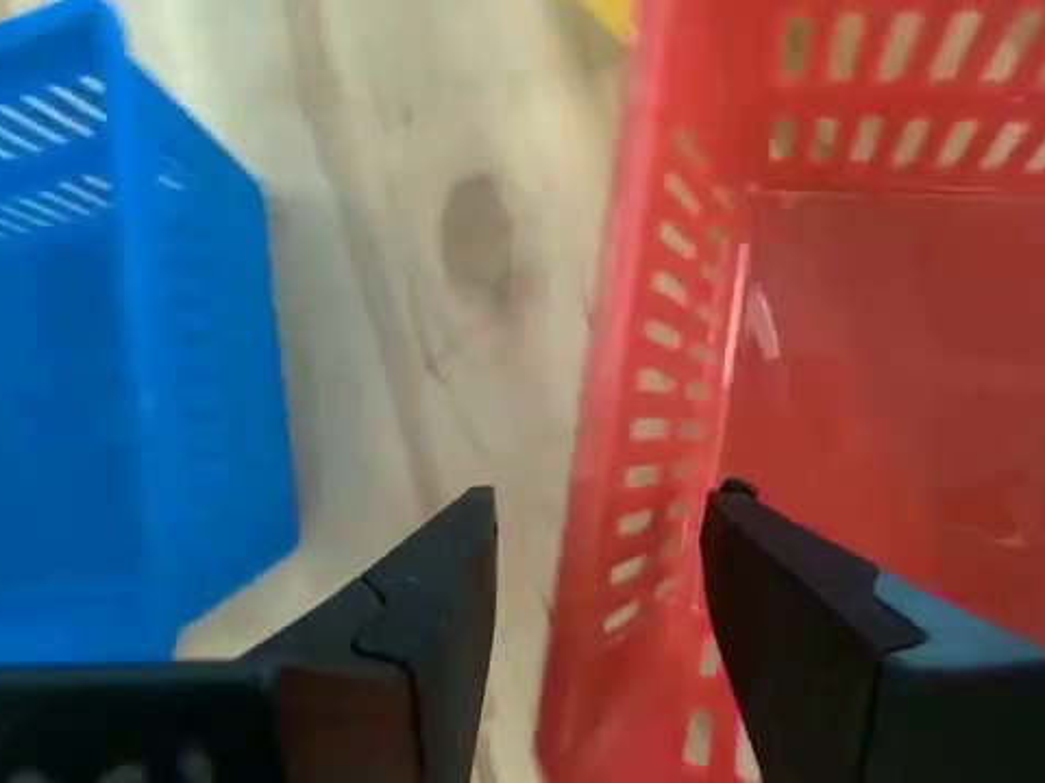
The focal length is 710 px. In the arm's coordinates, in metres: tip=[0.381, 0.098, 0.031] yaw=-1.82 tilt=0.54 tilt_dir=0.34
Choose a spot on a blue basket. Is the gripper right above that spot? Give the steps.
Blue basket: at (25, 346)
Spot straight below the gripper: (605, 512)
Gap right in the image ≈ -0.159 m
Gap up in the image ≈ 0.035 m
Image right, in the arm's axes = (cos(yaw), sin(yaw)) = (cos(-1.82), sin(-1.82)) = (-0.247, -0.969)
Image up, in the arm's axes = (-sin(yaw), cos(yaw)) = (0.969, -0.247)
Move = gap right × image right + gap up × image up = -0.159 × (-0.247, -0.969) + 0.035 × (0.969, -0.247) = (0.073, 0.145) m
New position = tip + move = (0.381, 0.098) + (0.073, 0.145) = (0.454, 0.243) m
Length of the move = √(0.073² + 0.145²) = 0.162 m
Lined up (within 0.02 m)? 0.162 ≥ 0.02, so no
